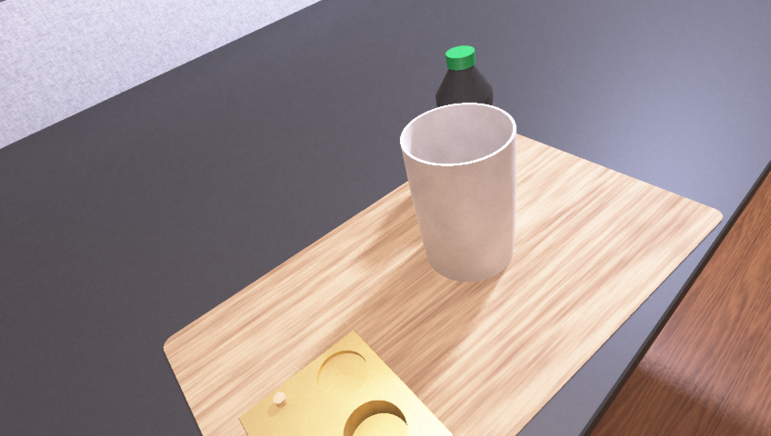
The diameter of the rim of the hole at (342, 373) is 0.04 m.
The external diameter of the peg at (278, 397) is 0.01 m.
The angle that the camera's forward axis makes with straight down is 50 deg.
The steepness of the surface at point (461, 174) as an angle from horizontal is 90 deg.
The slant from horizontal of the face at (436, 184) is 90 deg.
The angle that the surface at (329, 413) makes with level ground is 0 deg.
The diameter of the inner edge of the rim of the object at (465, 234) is 0.09 m.
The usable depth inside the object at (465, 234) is 0.14 m.
